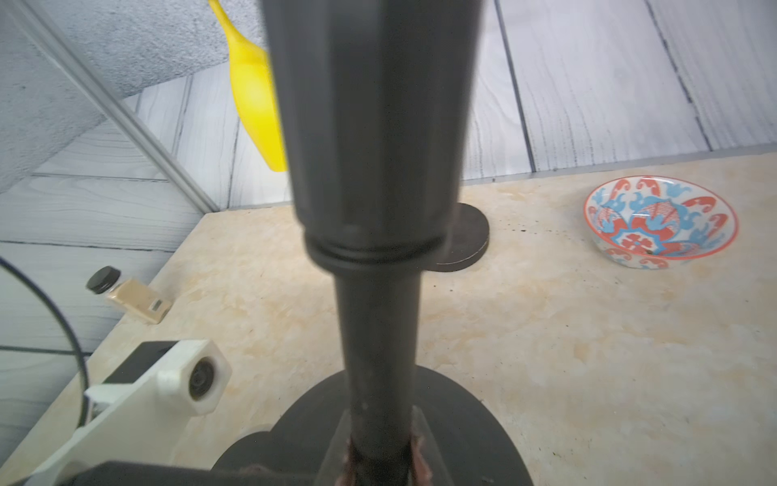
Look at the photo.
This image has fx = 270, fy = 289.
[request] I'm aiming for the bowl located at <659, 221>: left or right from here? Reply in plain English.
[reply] From the hand's current position, the bowl located at <659, 221> is to the right.
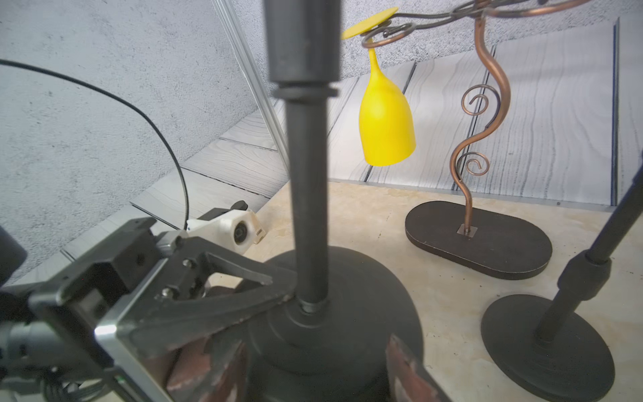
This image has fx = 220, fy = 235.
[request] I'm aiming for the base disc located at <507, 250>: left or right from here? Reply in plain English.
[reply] From the hand's current position, the base disc located at <507, 250> is to the right.
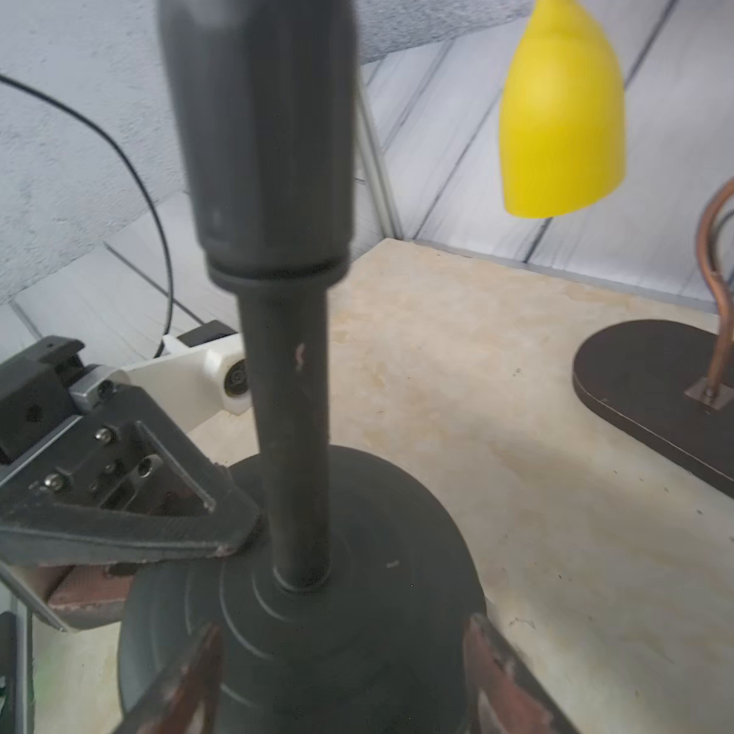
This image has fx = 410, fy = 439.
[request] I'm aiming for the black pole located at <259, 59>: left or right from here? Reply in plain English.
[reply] From the hand's current position, the black pole located at <259, 59> is to the left.
